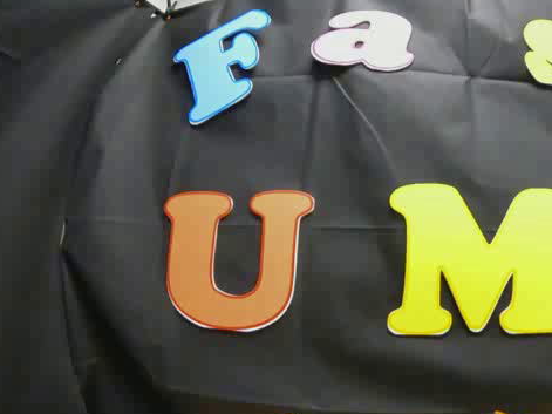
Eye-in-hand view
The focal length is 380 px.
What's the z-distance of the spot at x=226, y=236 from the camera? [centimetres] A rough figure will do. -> 74
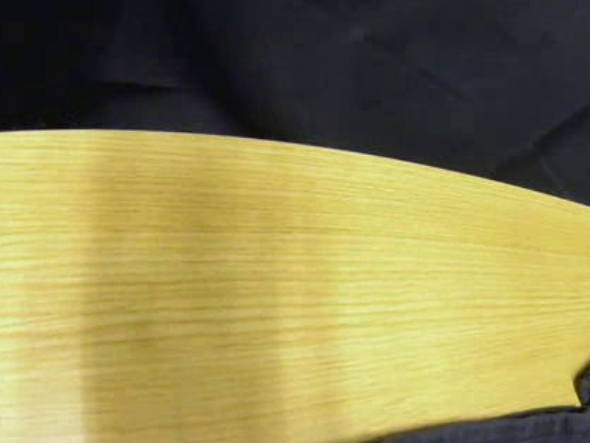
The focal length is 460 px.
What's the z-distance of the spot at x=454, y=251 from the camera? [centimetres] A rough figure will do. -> 23
